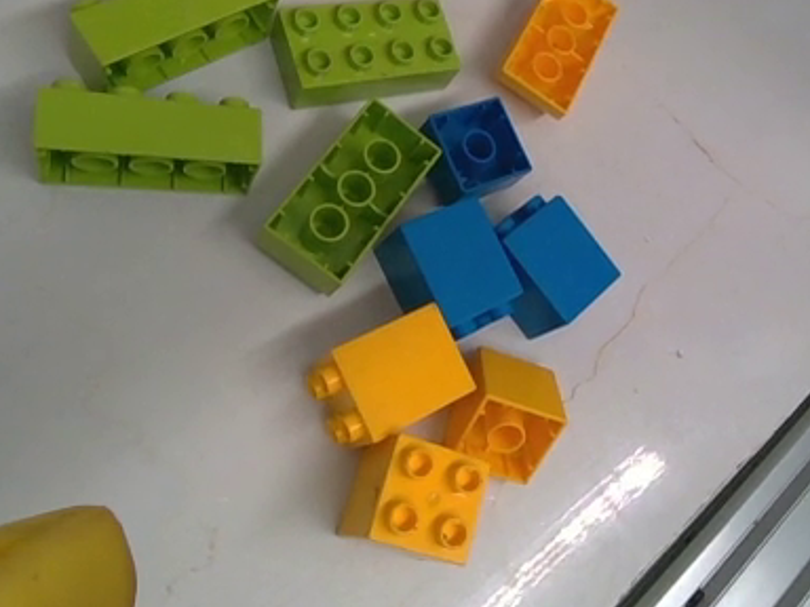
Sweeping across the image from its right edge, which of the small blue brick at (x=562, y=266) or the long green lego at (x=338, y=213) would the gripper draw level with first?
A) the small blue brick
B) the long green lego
A
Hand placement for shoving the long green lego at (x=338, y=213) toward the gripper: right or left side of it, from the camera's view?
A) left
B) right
A
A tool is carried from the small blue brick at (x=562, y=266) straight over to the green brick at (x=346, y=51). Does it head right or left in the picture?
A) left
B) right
A
